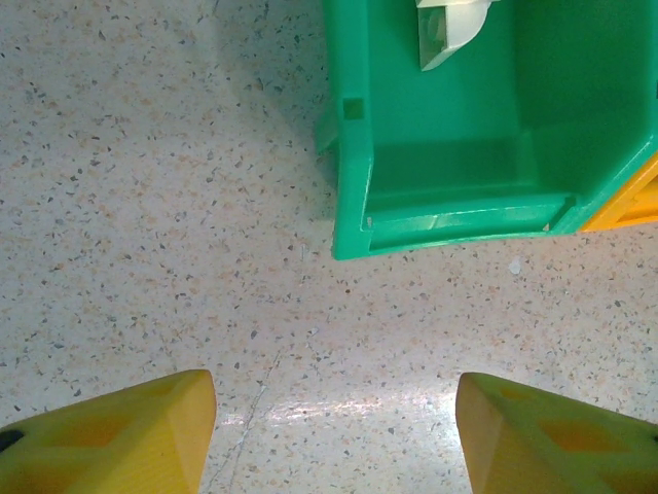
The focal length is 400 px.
what depth is pixel (266,363) at
[cm] Leave out the unit. Answer: 21.2
what depth is pixel (636,320) at
[cm] Leave out the unit. Answer: 24.3
what depth is the green container at pixel (452,175) at
[cm] Leave out the unit. Answer: 21.3
what depth is pixel (587,286) at
[cm] Leave out the unit. Answer: 23.5
